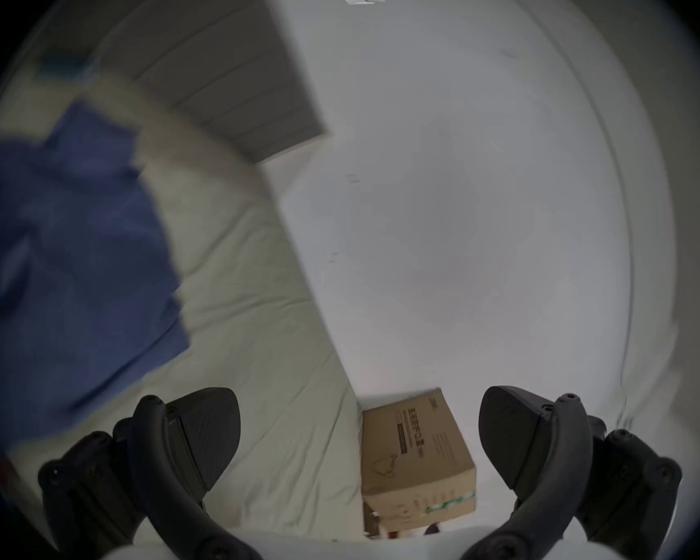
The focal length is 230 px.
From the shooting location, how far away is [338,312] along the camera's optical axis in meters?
1.185

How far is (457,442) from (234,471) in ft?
3.297

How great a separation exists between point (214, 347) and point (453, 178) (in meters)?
1.197

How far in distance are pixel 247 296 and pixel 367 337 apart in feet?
2.618

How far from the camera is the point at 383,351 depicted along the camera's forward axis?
3.986ft

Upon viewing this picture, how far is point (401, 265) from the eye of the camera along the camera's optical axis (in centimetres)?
112.6

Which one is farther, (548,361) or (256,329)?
(548,361)

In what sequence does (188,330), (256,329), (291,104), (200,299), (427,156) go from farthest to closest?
(427,156)
(291,104)
(256,329)
(200,299)
(188,330)

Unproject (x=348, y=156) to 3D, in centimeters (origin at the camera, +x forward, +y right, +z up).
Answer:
(103.8, -1.0, 60.5)

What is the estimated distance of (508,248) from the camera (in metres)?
1.072

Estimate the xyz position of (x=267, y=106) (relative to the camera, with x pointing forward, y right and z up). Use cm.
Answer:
(58.7, -27.3, 56.0)

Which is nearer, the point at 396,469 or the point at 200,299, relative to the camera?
the point at 200,299

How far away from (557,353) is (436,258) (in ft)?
3.968

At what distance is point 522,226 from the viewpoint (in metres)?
1.044

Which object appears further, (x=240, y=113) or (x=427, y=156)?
(x=427, y=156)

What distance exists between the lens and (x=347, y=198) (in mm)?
1078

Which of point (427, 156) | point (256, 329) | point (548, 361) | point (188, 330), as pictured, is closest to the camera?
point (188, 330)

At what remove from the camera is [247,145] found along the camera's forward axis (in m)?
0.773

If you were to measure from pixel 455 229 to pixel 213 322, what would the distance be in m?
1.099

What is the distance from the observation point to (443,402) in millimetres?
1150

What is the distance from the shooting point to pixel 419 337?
1.189 m

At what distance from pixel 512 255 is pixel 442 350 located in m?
0.665

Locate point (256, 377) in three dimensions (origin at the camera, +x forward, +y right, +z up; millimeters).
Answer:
(450, -205, -210)
